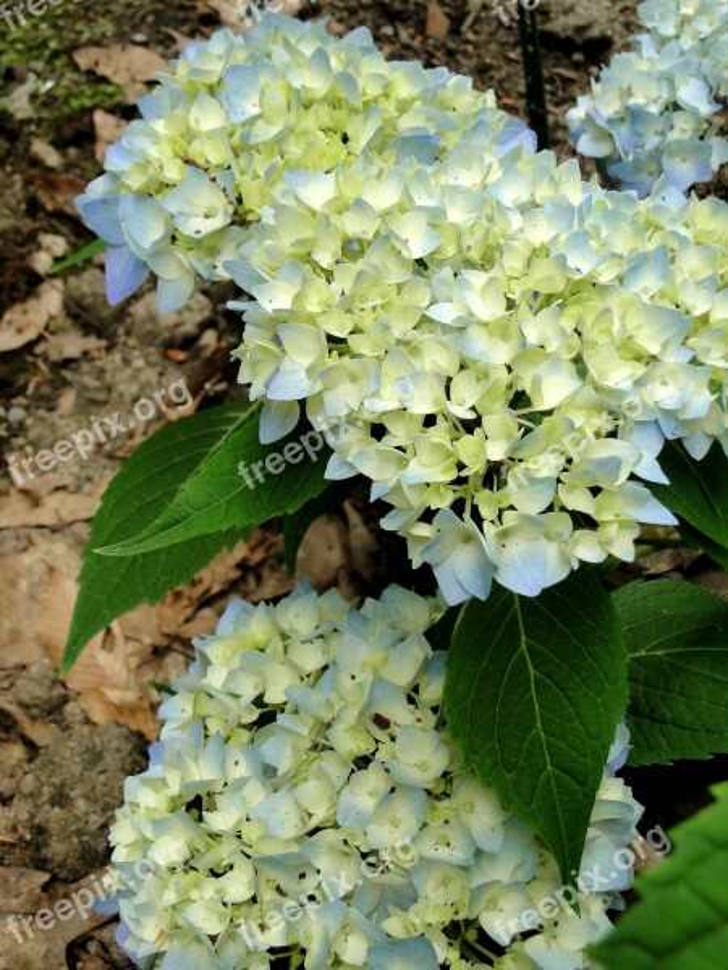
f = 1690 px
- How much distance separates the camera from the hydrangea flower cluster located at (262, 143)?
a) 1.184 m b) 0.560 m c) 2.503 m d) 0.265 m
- b
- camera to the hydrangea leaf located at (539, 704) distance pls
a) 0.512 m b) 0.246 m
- a
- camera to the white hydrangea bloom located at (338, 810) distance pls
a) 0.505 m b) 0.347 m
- a
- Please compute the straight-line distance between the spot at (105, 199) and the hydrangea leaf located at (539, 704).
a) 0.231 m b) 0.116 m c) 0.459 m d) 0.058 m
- a
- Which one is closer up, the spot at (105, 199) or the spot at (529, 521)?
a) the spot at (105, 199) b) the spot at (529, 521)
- b
